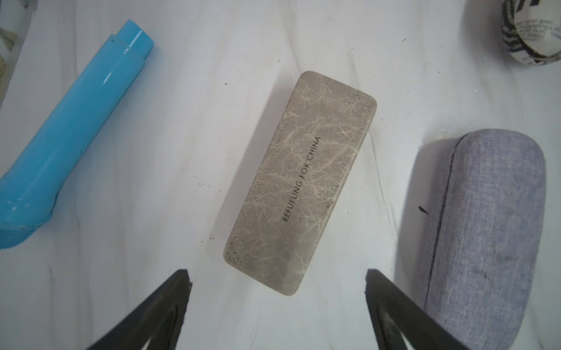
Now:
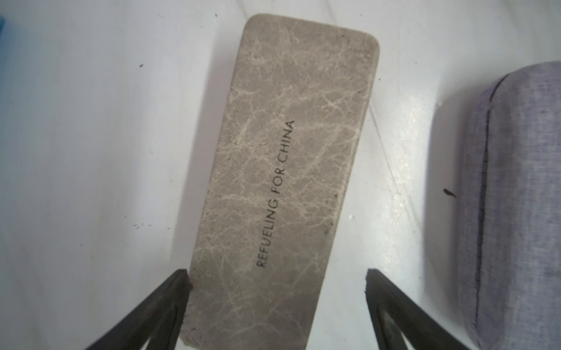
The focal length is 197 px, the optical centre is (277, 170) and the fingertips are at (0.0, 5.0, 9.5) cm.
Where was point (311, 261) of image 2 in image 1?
[316, 222]
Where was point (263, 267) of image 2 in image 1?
[286, 221]
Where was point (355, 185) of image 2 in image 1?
[353, 189]
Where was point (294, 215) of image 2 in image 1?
[311, 193]
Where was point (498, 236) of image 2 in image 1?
[445, 241]
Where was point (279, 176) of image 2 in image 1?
[305, 168]
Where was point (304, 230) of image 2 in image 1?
[314, 203]
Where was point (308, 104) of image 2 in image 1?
[330, 129]
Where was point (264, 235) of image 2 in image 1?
[290, 201]
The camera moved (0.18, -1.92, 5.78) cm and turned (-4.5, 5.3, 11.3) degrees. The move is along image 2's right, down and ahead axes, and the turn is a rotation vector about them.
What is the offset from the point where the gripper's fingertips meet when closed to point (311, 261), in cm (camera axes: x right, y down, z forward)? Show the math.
Same point in image 1: (316, 222)
Lens distortion: small
Corrected for the turn = (316, 222) rotated by (4.5, -5.3, -11.3) degrees = (305, 199)
Disparity in y = 199 - 261 = -62 px
Pixels from centre = 199 - 170 = 29 px
Depth = (focal length · move down - pixels from centre · move ahead) / disparity = (197 · (-1.92) - 29 · 5.78) / (-62) = (-378.24 - 167.62) / (-62) = -545.86 / (-62) = 8.8 cm
Right of the camera ≈ 1.5 cm
Down from the camera ≈ 3.8 cm
From the fingertips = (right, down, depth) - fingertips = (1.5, 3.8, 8.8) - (0.0, 5.0, 9.5) = (1.5, -1.2, -0.7) cm
If I closed now, would that point be between the fingertips? maybe
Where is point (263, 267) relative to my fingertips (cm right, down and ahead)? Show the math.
Same point in image 1: (286, 221)
Lens distortion: small
Corrected for the turn = (286, 221) rotated by (4.5, -5.3, -11.3) degrees = (276, 204)
Disparity in y = 204 - 267 = -63 px
Pixels from centre = 204 - 170 = 34 px
Depth = (focal length · move down - pixels from centre · move ahead) / disparity = (197 · (-1.92) - 34 · 5.78) / (-63) = (-378.24 - 196.52) / (-63) = -574.76 / (-63) = 9.1 cm
Right of the camera ≈ -0.7 cm
Down from the camera ≈ 4.2 cm
From the fingertips = (right, down, depth) - fingertips = (-0.7, 4.2, 9.1) - (0.0, 5.0, 9.5) = (-0.7, -0.8, -0.4) cm
If I closed now, would that point be between the fingertips? yes
